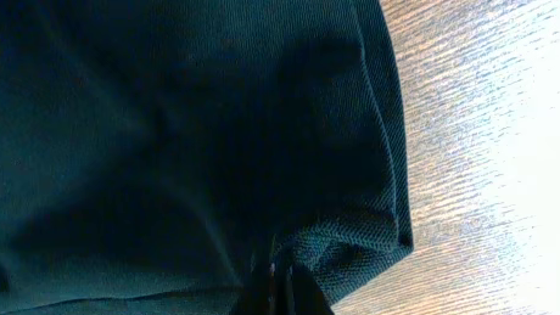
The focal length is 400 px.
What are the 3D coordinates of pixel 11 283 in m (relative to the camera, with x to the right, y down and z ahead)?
(-0.168, 0.079, 0.249)

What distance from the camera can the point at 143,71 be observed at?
0.171 m

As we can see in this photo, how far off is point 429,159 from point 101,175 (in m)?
0.157

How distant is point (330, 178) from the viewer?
17.0cm

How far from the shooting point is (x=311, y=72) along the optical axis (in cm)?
15.7

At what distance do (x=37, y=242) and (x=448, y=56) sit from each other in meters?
0.237

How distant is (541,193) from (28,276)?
27.8 cm

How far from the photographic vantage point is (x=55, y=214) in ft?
0.717

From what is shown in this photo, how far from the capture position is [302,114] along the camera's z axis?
0.164m

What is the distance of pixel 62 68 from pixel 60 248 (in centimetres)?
10.8

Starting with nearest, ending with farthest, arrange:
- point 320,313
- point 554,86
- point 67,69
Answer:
1. point 320,313
2. point 554,86
3. point 67,69

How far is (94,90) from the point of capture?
17.7 centimetres

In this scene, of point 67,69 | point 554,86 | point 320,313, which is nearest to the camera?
point 320,313

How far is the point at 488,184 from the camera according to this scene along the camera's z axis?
0.551 ft

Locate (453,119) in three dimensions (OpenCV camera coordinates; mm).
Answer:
(71, -15, 160)

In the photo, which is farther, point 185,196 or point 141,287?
point 141,287

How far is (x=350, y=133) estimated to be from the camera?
0.161 meters

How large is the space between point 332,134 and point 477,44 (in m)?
0.064

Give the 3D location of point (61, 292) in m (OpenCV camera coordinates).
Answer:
(-0.132, 0.082, 0.241)

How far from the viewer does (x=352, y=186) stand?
0.167 metres

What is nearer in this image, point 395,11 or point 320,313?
point 320,313

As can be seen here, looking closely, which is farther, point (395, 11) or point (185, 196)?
point (185, 196)

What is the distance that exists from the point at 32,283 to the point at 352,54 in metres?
0.234
